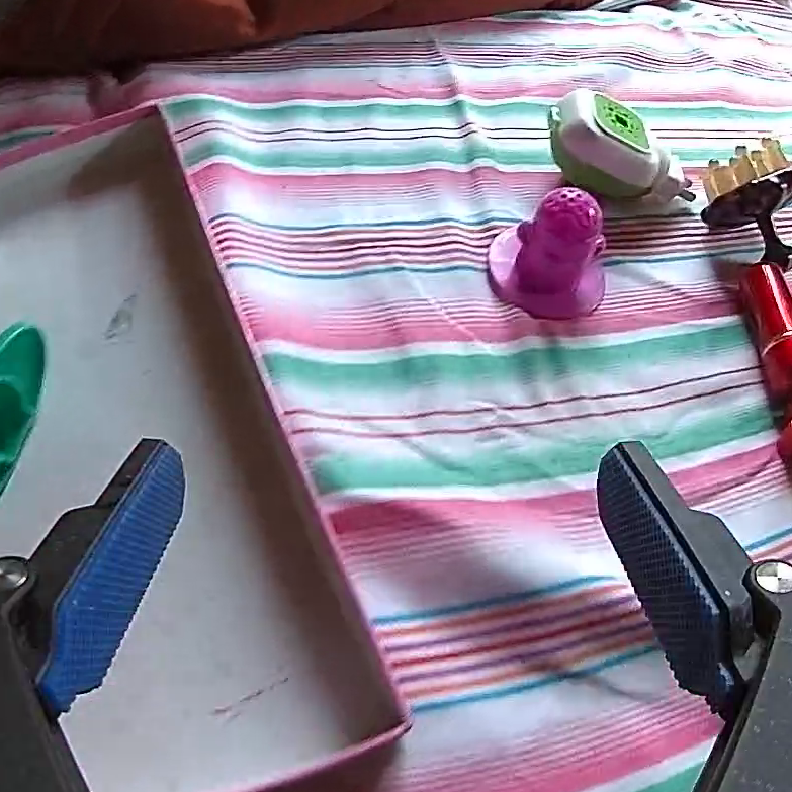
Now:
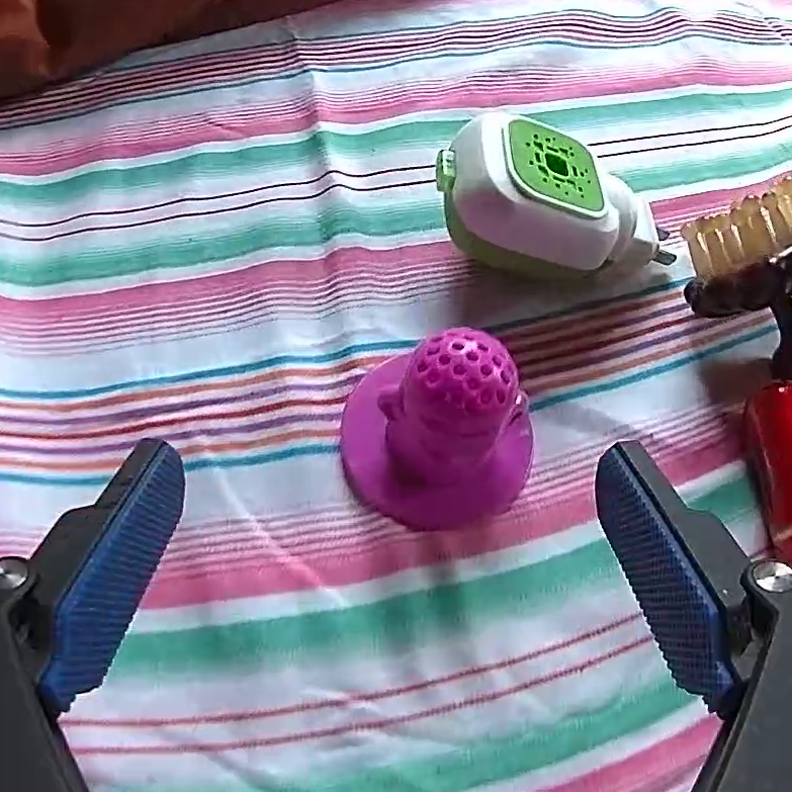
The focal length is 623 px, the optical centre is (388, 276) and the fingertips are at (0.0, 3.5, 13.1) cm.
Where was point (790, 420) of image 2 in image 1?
[770, 287]
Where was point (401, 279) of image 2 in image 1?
[519, 188]
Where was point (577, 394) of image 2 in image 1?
[631, 261]
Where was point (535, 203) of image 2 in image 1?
[609, 137]
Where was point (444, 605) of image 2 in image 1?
[554, 359]
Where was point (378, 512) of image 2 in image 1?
[511, 304]
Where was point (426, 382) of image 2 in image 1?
[552, 208]
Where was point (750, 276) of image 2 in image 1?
[740, 194]
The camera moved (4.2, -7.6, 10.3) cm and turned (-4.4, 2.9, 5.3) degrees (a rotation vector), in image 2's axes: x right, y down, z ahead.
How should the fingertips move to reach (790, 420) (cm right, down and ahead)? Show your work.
Same point in image 1: (770, 287)
Lens distortion: too large to triangulate
Depth by eye ≈ 15.7 cm
Right of the camera ≈ 12.2 cm
Down from the camera ≈ 4.4 cm
From the fingertips = (right, down, depth) − fingertips = (12.2, 4.4, 15.7) − (0.0, 3.5, 13.1) = (12.2, 0.9, 2.6) cm
If I closed now, would that point be between the fingertips? no
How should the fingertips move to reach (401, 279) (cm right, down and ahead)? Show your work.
Same point in image 1: (519, 188)
Lens distortion: small
Corrected for the turn = (519, 188) rotated by (4.4, -2.9, -5.3) degrees = (477, 129)
Parallax in y = 129 − 279 = -150 px
Pixels from centre = 129 − 276 = -147 px
Depth = (focal length × move down − pixels from centre × move ahead) ÷ parallax = (623 × (-7.6) − (-147) × 10.3) ÷ (-150) = (-4734.8 − (-1514.1)) ÷ (-150) = -3220.7 ÷ (-150) = 21.5 cm
Right of the camera = (x − centre x) × depth ÷ focal length = (401 − 388) × 21.5 ÷ 623 = 0.4 cm
Down from the camera = (y − centre y) × depth ÷ focal length = (279 − 276) × 21.5 ÷ 623 = 0.1 cm
From the fingertips = (right, down, depth) − fingertips = (0.4, 0.1, 21.5) − (0.0, 3.5, 13.1) = (0.4, -3.4, 8.4) cm
If I closed now, would that point be between the fingertips? no
